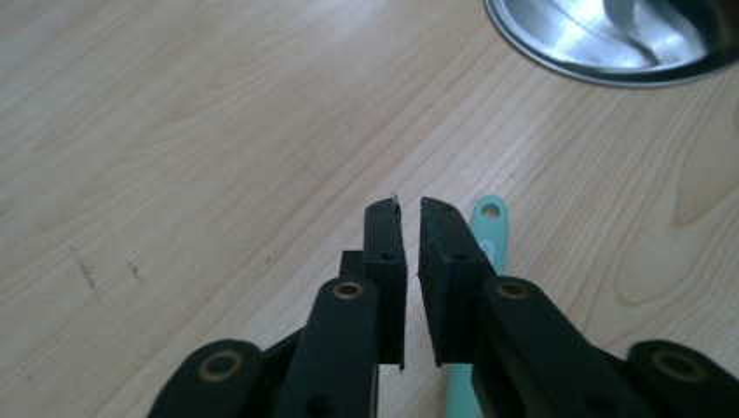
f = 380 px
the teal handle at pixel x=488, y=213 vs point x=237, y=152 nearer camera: the teal handle at pixel x=488, y=213
